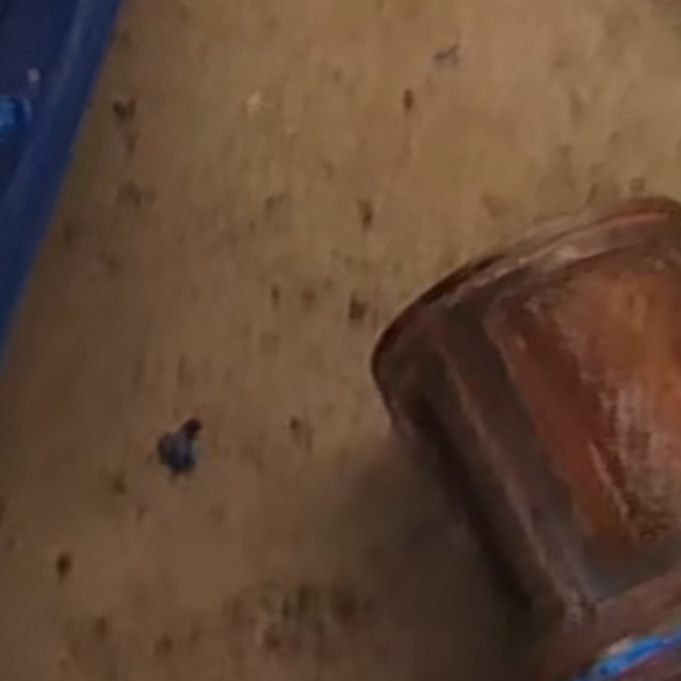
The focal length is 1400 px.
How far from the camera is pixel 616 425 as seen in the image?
54.8 cm

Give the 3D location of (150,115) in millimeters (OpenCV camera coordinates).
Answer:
(-96, -114, 701)

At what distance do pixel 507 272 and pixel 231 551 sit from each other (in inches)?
8.34

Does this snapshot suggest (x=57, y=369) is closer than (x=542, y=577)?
No

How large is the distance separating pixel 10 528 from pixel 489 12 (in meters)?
0.351

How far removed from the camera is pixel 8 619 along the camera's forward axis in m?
0.660

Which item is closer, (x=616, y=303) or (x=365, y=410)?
(x=616, y=303)

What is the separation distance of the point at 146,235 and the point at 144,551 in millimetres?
154

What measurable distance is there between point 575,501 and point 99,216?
0.293m

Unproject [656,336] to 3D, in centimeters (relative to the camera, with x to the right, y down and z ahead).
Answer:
(12.5, -0.2, 55.9)

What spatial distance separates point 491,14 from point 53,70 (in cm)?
30.6

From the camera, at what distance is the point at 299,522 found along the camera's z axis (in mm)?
674

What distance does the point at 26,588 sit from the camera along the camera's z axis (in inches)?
26.06

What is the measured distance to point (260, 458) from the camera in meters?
0.678

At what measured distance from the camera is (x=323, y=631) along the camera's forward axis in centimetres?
66.3

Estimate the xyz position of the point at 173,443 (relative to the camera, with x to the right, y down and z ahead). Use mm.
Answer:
(-80, 49, 675)

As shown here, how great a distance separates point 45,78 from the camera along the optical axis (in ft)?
1.582

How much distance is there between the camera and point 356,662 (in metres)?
0.660

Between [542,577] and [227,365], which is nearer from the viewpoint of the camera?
[542,577]

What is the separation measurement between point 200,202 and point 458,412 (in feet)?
0.688

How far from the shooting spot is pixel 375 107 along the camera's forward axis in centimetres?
70.8
